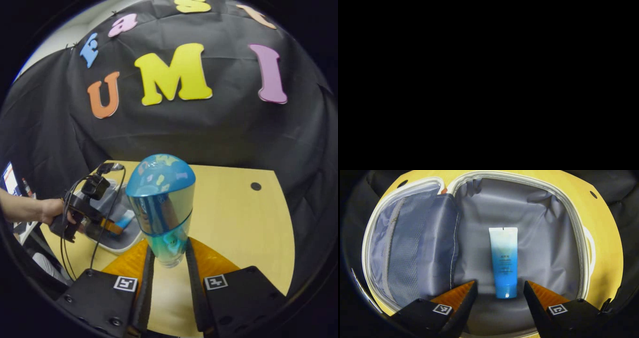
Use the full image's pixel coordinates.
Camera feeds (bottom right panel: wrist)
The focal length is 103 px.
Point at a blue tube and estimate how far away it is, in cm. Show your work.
Position in the image: (504, 262)
Edge pixels: (491, 263), (517, 263)
Span in the image = 517 − 491 = 26 px
Actual span ≈ 3.8 cm
Depth = focal length × actual span / span in the image = 103 × 3.8 / 26 = 15.1 cm
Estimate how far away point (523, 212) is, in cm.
19.1
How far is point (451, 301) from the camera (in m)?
0.076
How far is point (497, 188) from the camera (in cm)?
16.9
